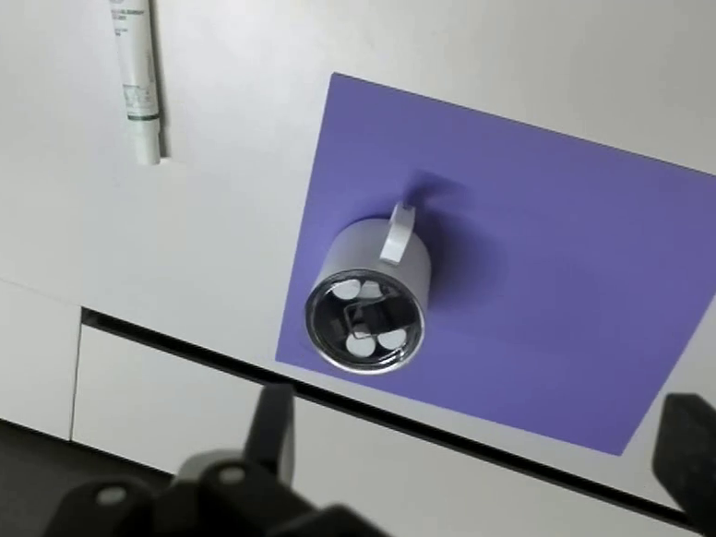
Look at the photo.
width of the purple mat at (569, 277): 326 mm
3D dist the silver lid at (363, 322) to the purple mat at (569, 277): 176 mm
